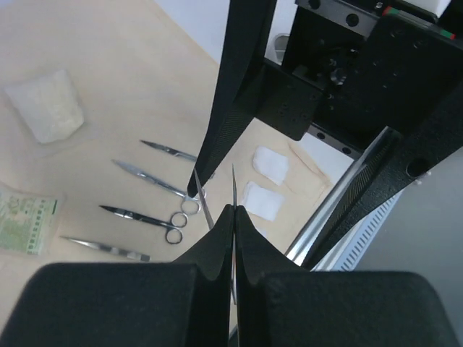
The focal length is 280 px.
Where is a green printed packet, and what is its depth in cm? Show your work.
Pixel: (27, 215)
Opposite edges: (17, 251), (31, 194)
Size in the image = √((31 - 17)² + (251 - 194)²) = 59 px
Actual size ≈ 7.4 cm
Depth = focal length × actual size / size in the image = 280 × 7.4 / 59 = 35.1 cm
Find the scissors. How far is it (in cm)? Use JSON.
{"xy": [172, 227], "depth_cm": 45.3}
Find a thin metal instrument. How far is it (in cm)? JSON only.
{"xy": [98, 246], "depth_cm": 41.3}
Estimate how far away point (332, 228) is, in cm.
14.7
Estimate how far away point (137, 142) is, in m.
0.460
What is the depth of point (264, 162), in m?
0.526
